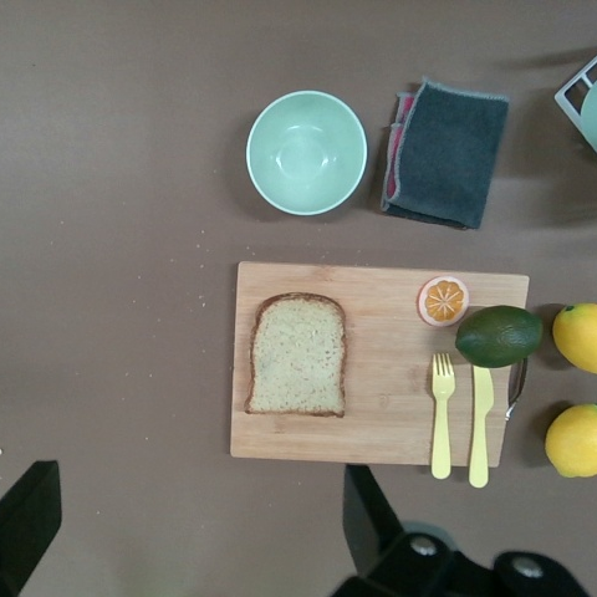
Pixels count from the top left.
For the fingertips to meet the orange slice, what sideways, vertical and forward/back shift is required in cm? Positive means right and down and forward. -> [24.5, -1.8, 37.7]
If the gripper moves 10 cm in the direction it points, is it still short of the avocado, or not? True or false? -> true
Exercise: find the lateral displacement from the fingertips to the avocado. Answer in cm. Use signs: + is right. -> 28.1
